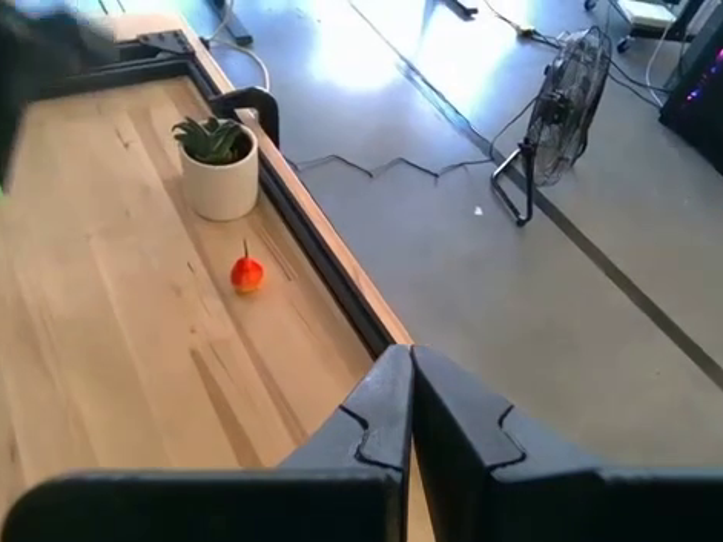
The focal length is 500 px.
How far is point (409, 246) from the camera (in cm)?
173.3
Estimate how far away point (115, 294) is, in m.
0.451
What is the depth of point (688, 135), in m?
2.446
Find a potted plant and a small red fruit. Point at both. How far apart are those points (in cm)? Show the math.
Potted plant: at (217, 143), depth ~ 48.0 cm
Small red fruit: at (247, 269), depth ~ 46.1 cm
Offset in the image plane ~ 12.7 cm
Depth offset = 48.0 - 46.1 = 1.9 cm
Total distance = sqrt(offset in the image plane**2 + depth offset**2) = sqrt(12.7**2 + 1.9**2) = 12.8 cm
